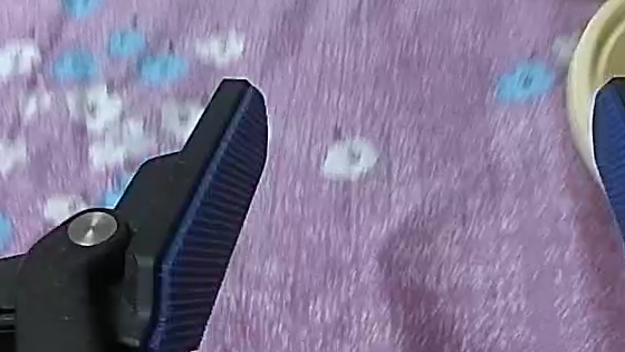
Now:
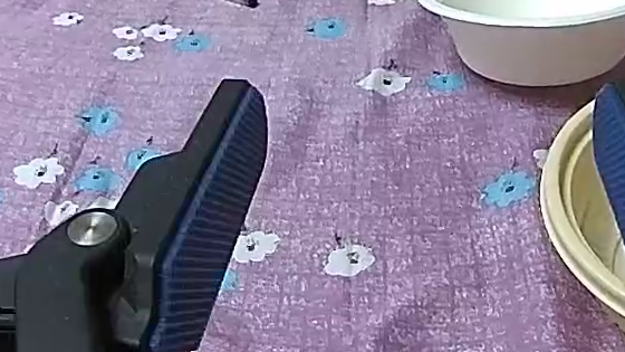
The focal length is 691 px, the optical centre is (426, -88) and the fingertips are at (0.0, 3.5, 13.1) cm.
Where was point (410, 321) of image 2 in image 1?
[416, 233]
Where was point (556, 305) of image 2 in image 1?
[579, 220]
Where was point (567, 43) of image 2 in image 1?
out of view
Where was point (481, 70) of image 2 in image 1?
out of view
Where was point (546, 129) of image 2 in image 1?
[567, 17]
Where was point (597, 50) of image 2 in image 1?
out of view
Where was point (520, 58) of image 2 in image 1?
out of view
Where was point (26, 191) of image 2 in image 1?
[0, 82]
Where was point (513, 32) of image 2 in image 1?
out of view
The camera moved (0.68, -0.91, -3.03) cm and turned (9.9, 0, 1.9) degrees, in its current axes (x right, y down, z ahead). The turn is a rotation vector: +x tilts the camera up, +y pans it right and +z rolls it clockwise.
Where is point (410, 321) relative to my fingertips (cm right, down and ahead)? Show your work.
In image 1: (416, 233)
Lens distortion: too large to triangulate
Estimated depth ≈ 20.8 cm
Right of the camera ≈ -0.6 cm
Down from the camera ≈ 14.1 cm
Offset = (right, down, depth) - fingertips = (-0.6, 14.1, 20.8) - (0.0, 3.5, 13.1) = (-0.6, 10.6, 7.7) cm
Between the fingers? no
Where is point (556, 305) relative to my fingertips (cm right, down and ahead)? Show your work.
In image 1: (579, 220)
Lens distortion: too large to triangulate
Estimated depth ≈ 20.9 cm
Right of the camera ≈ 4.5 cm
Down from the camera ≈ 13.7 cm
Offset = (right, down, depth) - fingertips = (4.5, 13.7, 20.9) - (0.0, 3.5, 13.1) = (4.5, 10.2, 7.8) cm
Between the fingers? no
